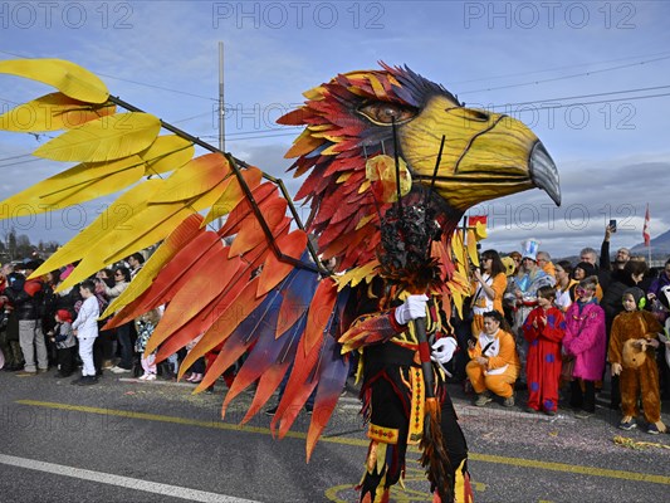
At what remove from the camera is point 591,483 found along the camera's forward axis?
4143 mm

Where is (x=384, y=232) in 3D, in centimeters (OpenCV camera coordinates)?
(19, -8, 242)

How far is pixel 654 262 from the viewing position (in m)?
16.5

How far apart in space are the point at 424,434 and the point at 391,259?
75cm

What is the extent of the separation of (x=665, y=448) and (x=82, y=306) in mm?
7203

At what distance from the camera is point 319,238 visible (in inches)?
109

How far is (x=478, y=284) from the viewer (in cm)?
709

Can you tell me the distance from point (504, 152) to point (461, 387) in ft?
17.2

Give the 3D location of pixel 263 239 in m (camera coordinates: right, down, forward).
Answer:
(-0.32, -0.05, 2.73)

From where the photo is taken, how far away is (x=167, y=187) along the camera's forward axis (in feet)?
8.31

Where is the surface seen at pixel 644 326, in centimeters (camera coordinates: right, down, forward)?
(288, 70, 569)

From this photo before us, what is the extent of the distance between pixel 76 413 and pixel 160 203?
16.0 feet

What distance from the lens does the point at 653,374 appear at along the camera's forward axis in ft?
18.0

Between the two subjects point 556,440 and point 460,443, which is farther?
point 556,440

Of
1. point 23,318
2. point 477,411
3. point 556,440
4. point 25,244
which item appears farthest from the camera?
point 25,244

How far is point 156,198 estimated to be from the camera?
252cm

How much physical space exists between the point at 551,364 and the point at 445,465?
4006 millimetres

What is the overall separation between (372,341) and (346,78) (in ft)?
3.96

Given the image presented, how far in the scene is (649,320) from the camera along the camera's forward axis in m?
5.71

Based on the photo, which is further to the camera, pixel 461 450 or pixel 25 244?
pixel 25 244

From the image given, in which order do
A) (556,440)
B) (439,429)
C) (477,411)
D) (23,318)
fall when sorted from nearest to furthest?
1. (439,429)
2. (556,440)
3. (477,411)
4. (23,318)

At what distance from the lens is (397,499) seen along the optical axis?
12.7 feet

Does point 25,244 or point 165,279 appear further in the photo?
point 25,244
